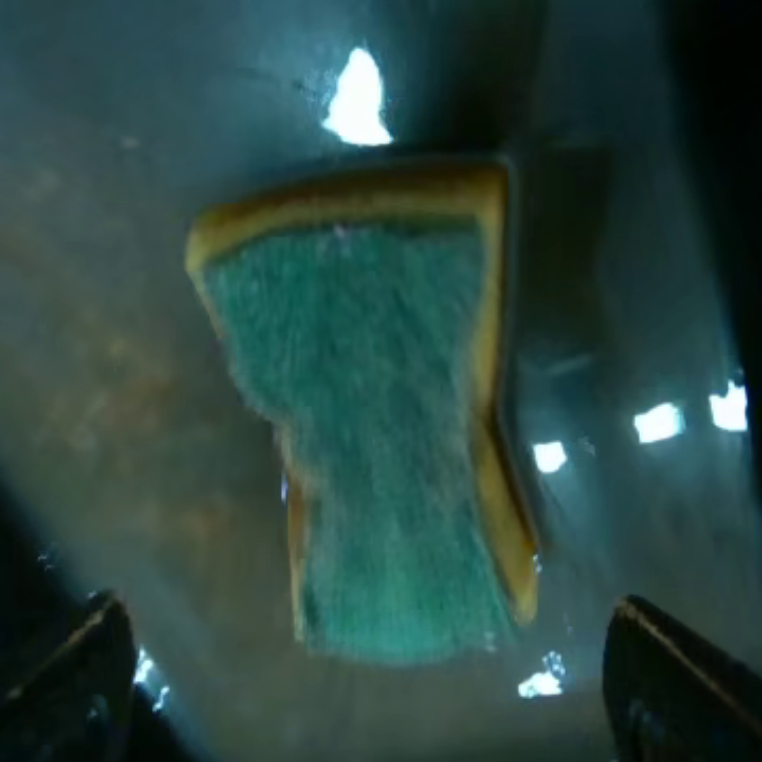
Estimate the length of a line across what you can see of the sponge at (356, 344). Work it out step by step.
Physical span ≈ 9.9 cm
Edge pixels: (343, 171), (380, 663)
Span in the image = √((380 − 343)² + (663 − 171)²) = 493 px
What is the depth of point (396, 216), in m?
0.10
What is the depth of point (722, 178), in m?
0.12
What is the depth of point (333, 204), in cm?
11.0
